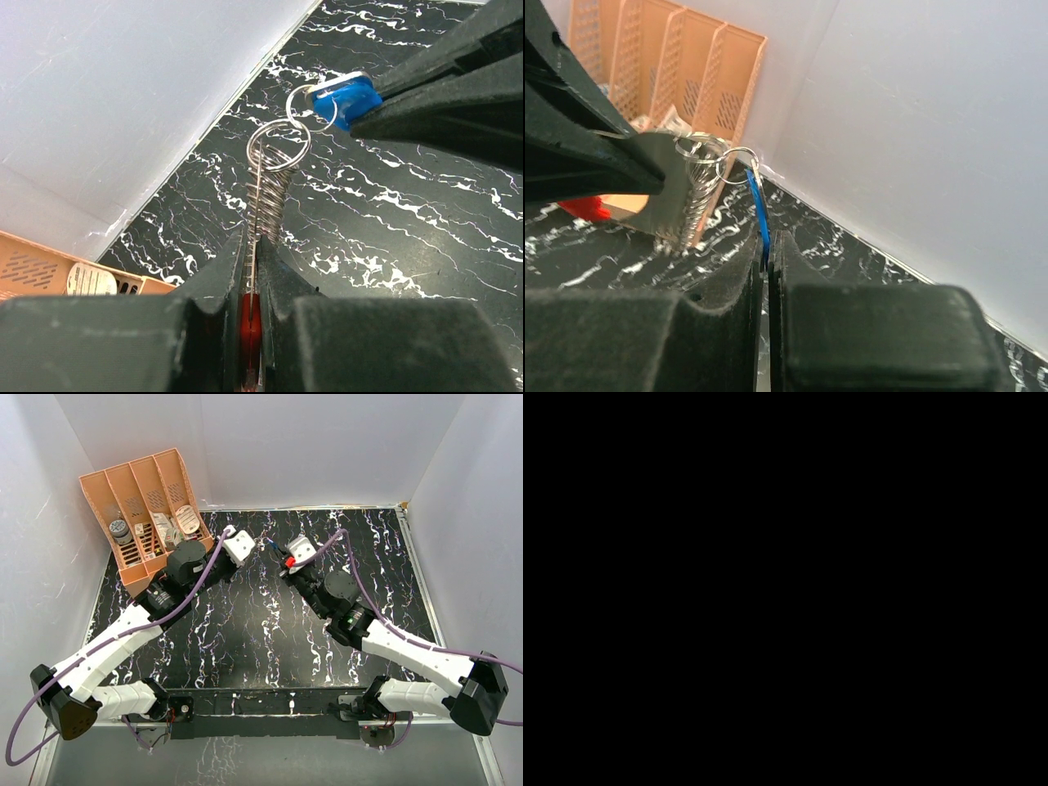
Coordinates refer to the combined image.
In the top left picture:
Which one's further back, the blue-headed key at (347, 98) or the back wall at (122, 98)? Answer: back wall
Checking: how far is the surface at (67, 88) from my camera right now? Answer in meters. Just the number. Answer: 0.505
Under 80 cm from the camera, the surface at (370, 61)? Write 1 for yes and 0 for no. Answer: 1
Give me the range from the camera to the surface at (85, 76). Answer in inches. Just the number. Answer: 20.2
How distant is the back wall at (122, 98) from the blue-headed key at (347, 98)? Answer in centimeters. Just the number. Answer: 54.4
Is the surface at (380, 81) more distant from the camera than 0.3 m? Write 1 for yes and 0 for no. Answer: 0
